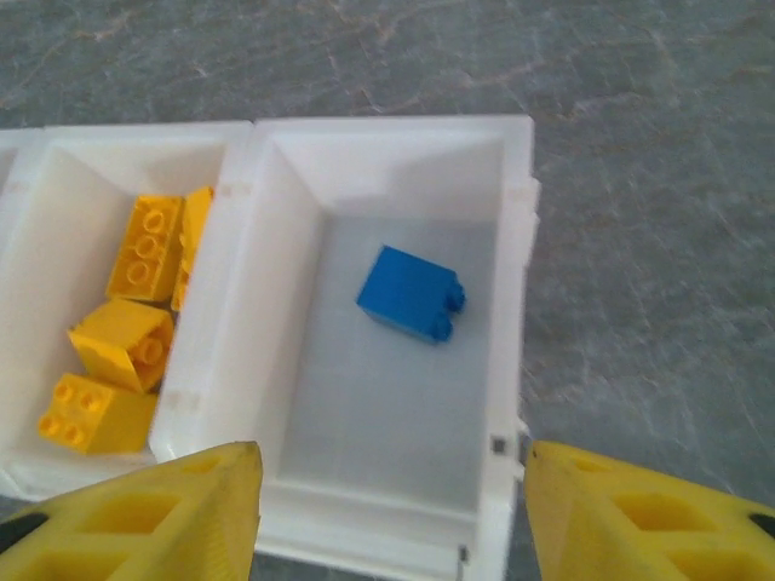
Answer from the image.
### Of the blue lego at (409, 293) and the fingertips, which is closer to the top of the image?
The blue lego at (409, 293).

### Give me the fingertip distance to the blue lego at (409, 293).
12.8 cm.

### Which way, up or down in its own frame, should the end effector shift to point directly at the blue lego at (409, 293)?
Down.

